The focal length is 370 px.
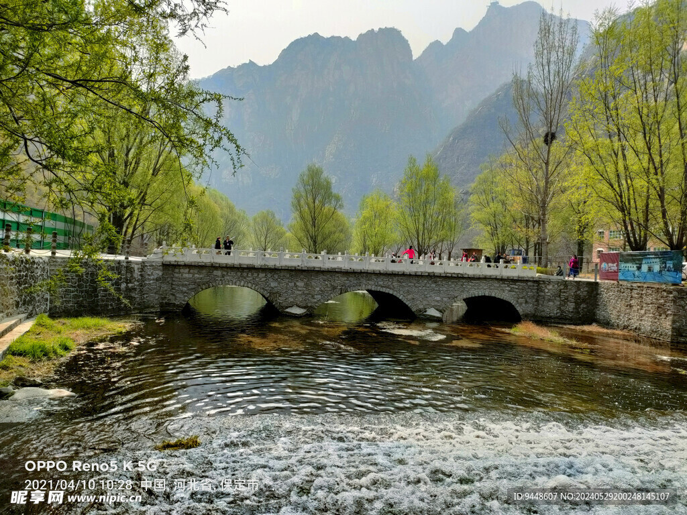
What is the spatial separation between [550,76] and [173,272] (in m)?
29.2

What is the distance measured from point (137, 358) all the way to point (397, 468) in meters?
9.16

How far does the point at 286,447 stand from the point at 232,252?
16153 millimetres

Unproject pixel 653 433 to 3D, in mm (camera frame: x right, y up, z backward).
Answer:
(6593, -3750, -7820)

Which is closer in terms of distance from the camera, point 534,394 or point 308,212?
point 534,394

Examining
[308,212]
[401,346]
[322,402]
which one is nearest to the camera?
[322,402]

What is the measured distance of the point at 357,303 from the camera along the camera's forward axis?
3256 cm

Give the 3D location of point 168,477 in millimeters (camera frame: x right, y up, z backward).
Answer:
(-2564, -3223, -5387)

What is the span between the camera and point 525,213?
95.6ft

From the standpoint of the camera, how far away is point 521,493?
5488mm

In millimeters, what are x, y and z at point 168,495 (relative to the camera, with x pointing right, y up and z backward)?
(-2389, -3251, -5020)

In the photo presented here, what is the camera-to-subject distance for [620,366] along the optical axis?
13.2 m

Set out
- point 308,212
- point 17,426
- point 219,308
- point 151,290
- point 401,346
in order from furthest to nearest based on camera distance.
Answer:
point 308,212 > point 219,308 > point 151,290 > point 401,346 > point 17,426

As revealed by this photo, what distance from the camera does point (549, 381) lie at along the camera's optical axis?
11328mm

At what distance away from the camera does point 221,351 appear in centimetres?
1324

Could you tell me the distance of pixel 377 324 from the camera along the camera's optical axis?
69.3ft

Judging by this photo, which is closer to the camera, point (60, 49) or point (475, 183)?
point (60, 49)

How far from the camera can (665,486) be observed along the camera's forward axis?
19.3ft

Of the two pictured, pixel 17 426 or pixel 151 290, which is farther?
pixel 151 290

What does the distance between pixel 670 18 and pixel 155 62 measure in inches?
936

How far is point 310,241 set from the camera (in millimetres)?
40594

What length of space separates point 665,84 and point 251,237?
50.0m

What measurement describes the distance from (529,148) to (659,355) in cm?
2316
